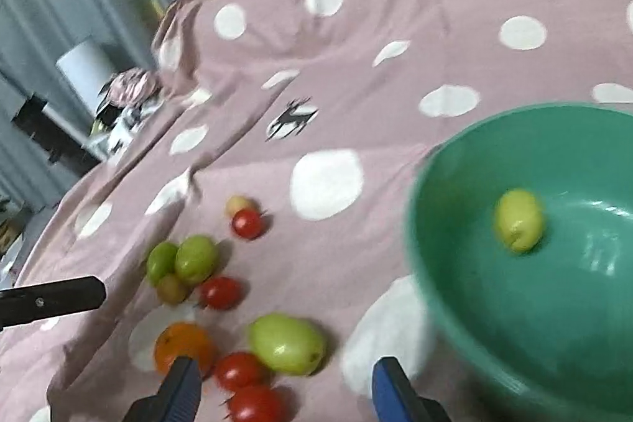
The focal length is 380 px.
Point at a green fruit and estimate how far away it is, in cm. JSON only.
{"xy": [285, 344], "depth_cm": 21.7}
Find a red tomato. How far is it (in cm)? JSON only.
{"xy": [237, 371], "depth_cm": 22.6}
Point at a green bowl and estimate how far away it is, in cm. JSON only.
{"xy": [610, 296], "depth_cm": 17.0}
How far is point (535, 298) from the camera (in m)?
0.19
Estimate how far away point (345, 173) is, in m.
0.32
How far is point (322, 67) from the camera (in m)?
0.56
